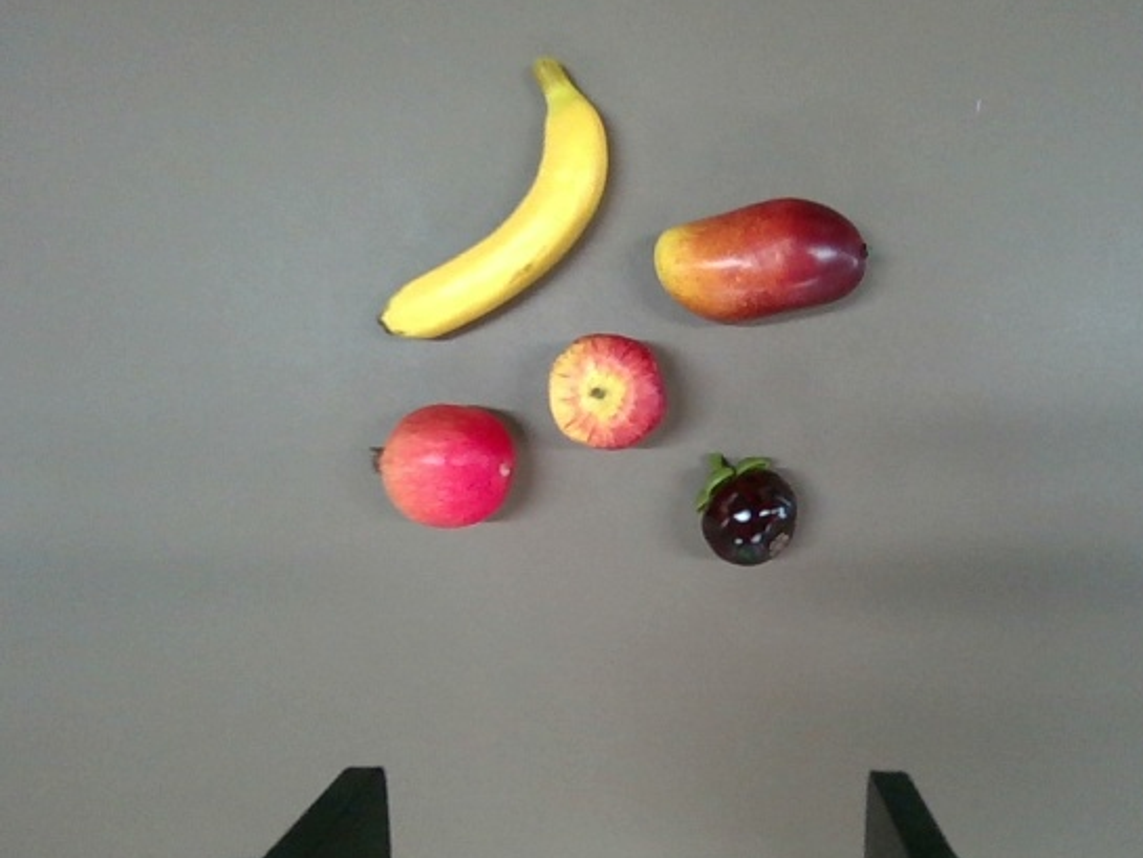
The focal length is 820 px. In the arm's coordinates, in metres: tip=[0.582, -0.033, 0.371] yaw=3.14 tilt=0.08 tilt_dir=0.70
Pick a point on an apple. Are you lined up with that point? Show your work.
Apple: at (605, 391)
Spot straight below the gripper: (696, 528)
Offset right in the picture ≈ -0.049 m
Offset up in the picture ≈ 0.085 m
Picture right, in the arm's axes = (cos(yaw), sin(yaw)) = (cos(3.14), sin(3.14)) = (-1.000, 0.002)
Picture up, in the arm's axes = (-sin(yaw), cos(yaw)) = (-0.002, -1.000)
Move = offset right × picture right + offset up × picture up = -0.049 × (-1.000, 0.002) + 0.085 × (-0.002, -1.000) = (0.049, -0.085) m
Goal = tip + move = (0.582, -0.033) + (0.049, -0.085) = (0.631, -0.118) m
Length of the move = √(0.049² + (-0.085)²) = 0.098 m
Lined up (within 0.02 m)? 0.098 ≥ 0.02, so no
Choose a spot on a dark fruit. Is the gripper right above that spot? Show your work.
Dark fruit: at (749, 515)
Spot straight below the gripper: (696, 528)
Offset right in the picture ≈ 0.032 m
Offset up in the picture ≈ 0.010 m
Picture right, in the arm's axes = (cos(yaw), sin(yaw)) = (cos(3.14), sin(3.14)) = (-1.000, 0.002)
Picture up, in the arm's axes = (-sin(yaw), cos(yaw)) = (-0.002, -1.000)
Move = offset right × picture right + offset up × picture up = 0.032 × (-1.000, 0.002) + 0.010 × (-0.002, -1.000) = (-0.032, -0.010) m
Goal = tip + move = (0.582, -0.033) + (-0.032, -0.010) = (0.550, -0.043) m
Length of the move = √((-0.032)² + (-0.010)²) = 0.034 m
Lined up (within 0.02 m)? 0.034 ≥ 0.02, so no
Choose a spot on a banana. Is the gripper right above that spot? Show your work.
Banana: at (546, 221)
Spot straight below the gripper: (696, 528)
Offset right in the picture ≈ -0.083 m
Offset up in the picture ≈ 0.184 m
Picture right, in the arm's axes = (cos(yaw), sin(yaw)) = (cos(3.14), sin(3.14)) = (-1.000, 0.002)
Picture up, in the arm's axes = (-sin(yaw), cos(yaw)) = (-0.002, -1.000)
Move = offset right × picture right + offset up × picture up = -0.083 × (-1.000, 0.002) + 0.184 × (-0.002, -1.000) = (0.083, -0.184) m
Goal = tip + move = (0.582, -0.033) + (0.083, -0.184) = (0.665, -0.217) m
Length of the move = √(0.083² + (-0.184)²) = 0.202 m
Lined up (within 0.02 m)? 0.202 ≥ 0.02, so no
